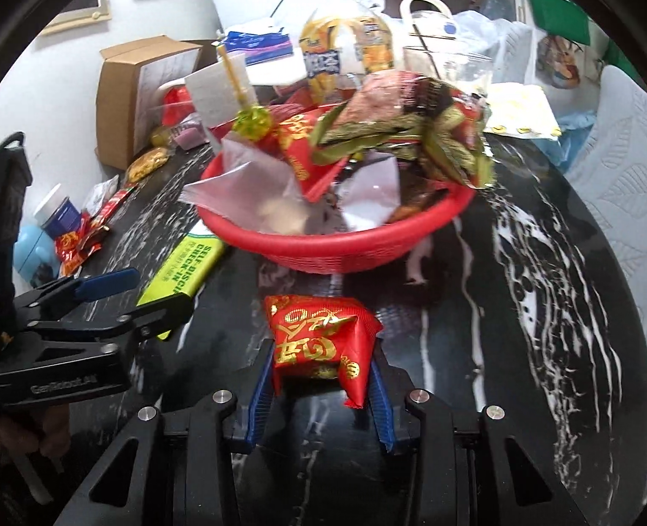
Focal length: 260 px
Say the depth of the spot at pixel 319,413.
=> 111 millimeters
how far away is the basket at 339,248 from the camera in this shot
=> 98 millimeters
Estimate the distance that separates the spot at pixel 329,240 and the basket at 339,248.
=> 5 millimeters
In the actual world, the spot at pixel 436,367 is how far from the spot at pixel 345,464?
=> 65 millimeters
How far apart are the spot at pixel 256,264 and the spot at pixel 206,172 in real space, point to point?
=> 76 millimeters
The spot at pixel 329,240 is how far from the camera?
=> 98 millimeters
